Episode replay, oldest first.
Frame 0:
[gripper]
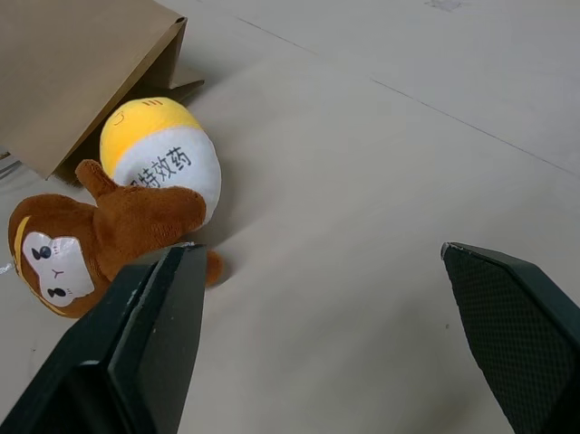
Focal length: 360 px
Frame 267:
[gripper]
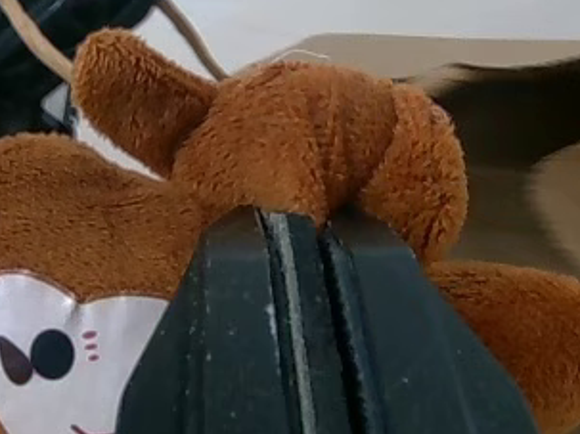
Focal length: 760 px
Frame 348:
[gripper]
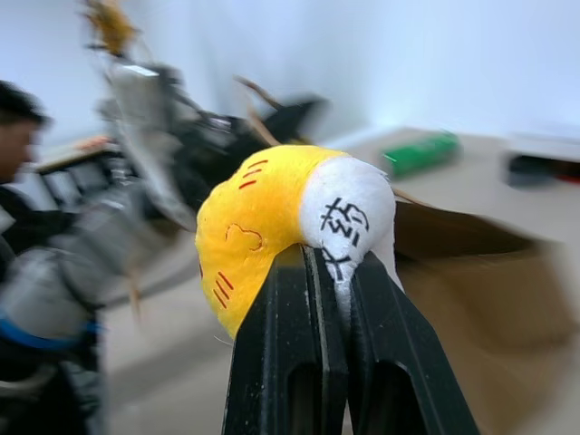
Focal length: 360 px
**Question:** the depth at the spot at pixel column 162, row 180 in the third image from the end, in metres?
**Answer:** The camera is 0.195 m from the spot at pixel column 162, row 180 in the third image from the end.

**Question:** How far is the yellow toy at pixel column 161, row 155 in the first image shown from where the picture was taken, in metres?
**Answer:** Close to 0.197 m.

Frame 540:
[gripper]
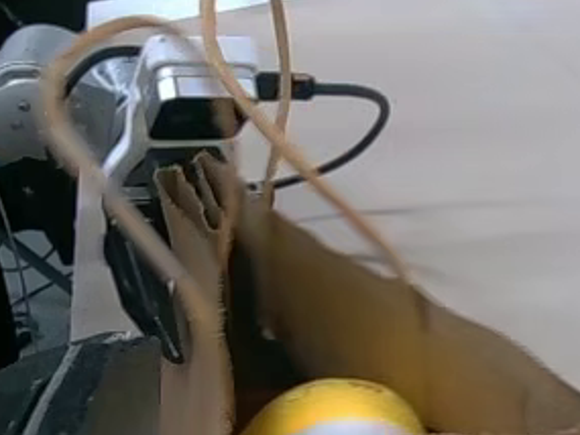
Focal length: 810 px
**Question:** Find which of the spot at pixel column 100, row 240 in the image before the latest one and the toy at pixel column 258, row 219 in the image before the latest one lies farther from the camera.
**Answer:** I think the spot at pixel column 100, row 240 in the image before the latest one.

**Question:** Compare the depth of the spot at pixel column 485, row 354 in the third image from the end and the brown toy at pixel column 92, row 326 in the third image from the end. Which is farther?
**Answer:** The brown toy at pixel column 92, row 326 in the third image from the end, I'd say.

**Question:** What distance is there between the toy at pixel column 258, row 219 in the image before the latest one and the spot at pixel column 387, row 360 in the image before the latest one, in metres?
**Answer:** Somewhere around 0.056 m.

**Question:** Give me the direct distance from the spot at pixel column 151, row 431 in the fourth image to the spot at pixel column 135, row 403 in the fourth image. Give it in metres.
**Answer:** roughly 0.010 m

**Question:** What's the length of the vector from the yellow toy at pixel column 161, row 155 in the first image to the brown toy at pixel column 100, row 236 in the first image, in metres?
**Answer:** ~0.056 m

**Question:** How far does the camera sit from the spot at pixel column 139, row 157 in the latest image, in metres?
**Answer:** It's roughly 0.320 m from the lens.

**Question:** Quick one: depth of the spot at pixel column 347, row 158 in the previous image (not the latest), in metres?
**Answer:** Its depth is about 0.094 m.

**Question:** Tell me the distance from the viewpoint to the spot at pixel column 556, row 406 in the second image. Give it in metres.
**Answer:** 0.105 m, roughly.

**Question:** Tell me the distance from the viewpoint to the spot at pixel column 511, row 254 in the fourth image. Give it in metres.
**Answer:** The depth is 0.433 m.

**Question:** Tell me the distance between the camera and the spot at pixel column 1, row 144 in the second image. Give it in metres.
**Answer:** Maybe 0.113 m.

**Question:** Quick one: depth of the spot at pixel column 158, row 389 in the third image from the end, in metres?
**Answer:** Roughly 0.066 m from the viewpoint.

